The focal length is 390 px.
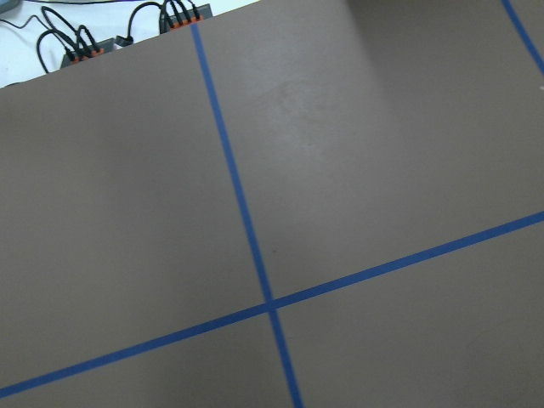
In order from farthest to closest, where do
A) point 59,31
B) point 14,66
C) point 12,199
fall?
point 14,66
point 59,31
point 12,199

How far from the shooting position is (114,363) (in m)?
0.440

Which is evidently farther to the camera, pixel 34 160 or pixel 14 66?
pixel 14 66

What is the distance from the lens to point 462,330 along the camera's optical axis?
41.2 cm

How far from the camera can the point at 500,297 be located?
41.7cm

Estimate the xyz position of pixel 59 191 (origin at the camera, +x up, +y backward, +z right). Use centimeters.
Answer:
(1.4, -50.5, -27.5)

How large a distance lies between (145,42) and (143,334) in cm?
39.0

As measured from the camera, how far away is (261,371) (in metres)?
0.422

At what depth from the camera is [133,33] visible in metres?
0.654

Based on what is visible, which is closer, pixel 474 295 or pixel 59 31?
pixel 474 295

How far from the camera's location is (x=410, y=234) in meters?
0.444

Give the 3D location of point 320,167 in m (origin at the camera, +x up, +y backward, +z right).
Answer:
(0.043, -0.477, 0.058)

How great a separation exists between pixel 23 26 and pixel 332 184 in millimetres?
662

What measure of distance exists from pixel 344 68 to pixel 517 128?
21.9 centimetres

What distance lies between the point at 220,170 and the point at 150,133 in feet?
0.361

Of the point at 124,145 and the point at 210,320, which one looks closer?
the point at 210,320

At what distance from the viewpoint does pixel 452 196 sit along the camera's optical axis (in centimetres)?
45.1

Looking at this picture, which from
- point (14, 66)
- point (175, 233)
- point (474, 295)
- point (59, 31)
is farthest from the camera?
point (14, 66)

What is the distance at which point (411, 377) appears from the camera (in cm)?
40.5

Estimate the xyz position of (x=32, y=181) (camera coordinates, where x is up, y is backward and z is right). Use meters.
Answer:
(0.028, -0.512, -0.314)

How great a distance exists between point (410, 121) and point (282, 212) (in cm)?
19.2

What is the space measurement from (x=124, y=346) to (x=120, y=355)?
0.011 metres

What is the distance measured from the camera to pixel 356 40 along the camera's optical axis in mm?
519
